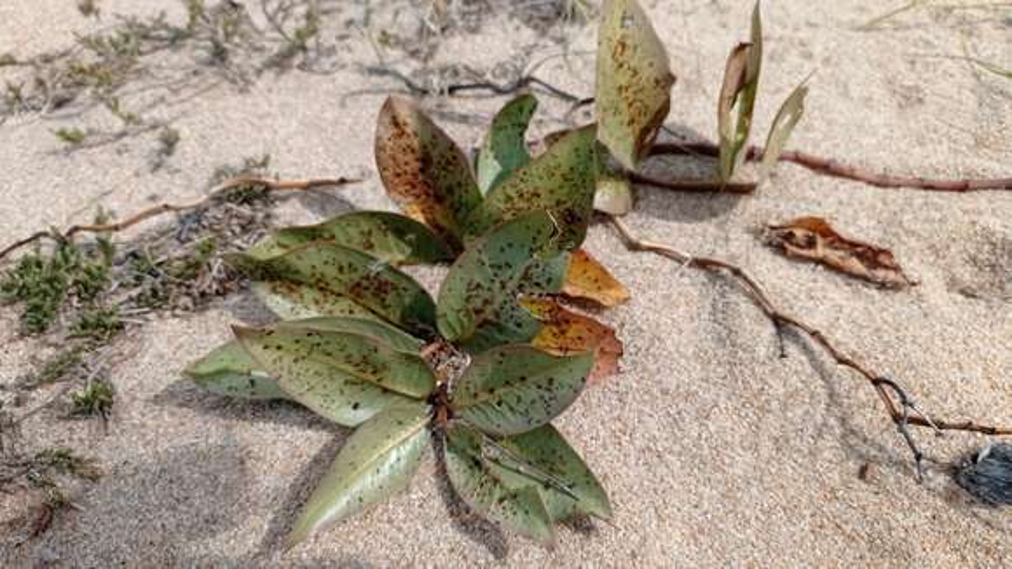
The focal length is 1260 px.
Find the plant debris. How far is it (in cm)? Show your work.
Pixel: (836, 252)
Edge pixels: (770, 226), (915, 283)
Apparent span = sqrt((915 - 770)^2 + (283 - 226)^2) = 156 px
Real span ≈ 8.1 cm
Depth = focal length * real span / apparent span = 1260 * 8.1 / 156 = 65.4 cm
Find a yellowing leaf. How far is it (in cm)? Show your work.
Pixel: (424, 170)
Edge pixels: (384, 103), (459, 245)
Apparent span = sqrt((459 - 384)^2 + (245 - 103)^2) = 161 px
Real span ≈ 7.9 cm
Depth = focal length * real span / apparent span = 1260 * 7.9 / 161 = 61.8 cm
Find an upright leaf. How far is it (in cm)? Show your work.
Pixel: (363, 238)
Edge pixels: (257, 243), (452, 252)
Apparent span = sqrt((452 - 257)^2 + (252 - 243)^2) = 195 px
Real span ≈ 9.6 cm
Depth = focal length * real span / apparent span = 1260 * 9.6 / 195 = 62.0 cm
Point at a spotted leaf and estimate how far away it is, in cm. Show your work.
Pixel: (339, 287)
Edge pixels: (227, 259), (433, 306)
Apparent span = sqrt((433 - 227)^2 + (306 - 259)^2) = 211 px
Real span ≈ 9.8 cm
Depth = focal length * real span / apparent span = 1260 * 9.8 / 211 = 58.5 cm
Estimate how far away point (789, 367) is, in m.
0.608
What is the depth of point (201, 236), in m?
0.665
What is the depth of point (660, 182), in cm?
69.8
